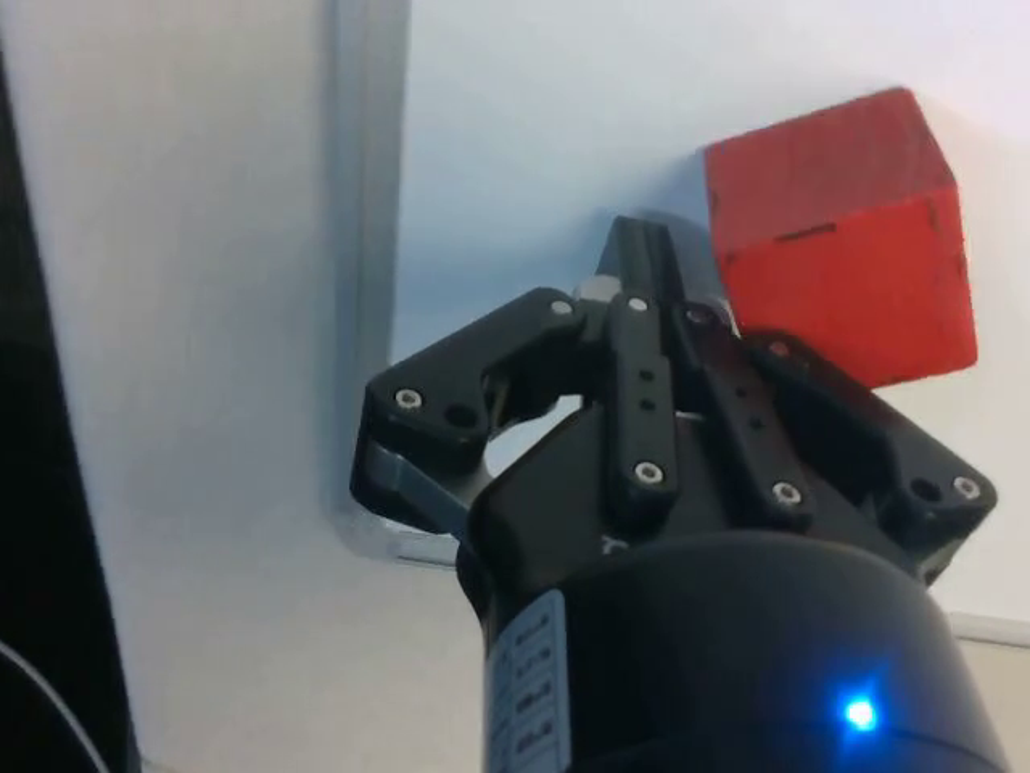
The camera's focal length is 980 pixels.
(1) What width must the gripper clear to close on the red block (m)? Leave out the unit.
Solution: 0.049
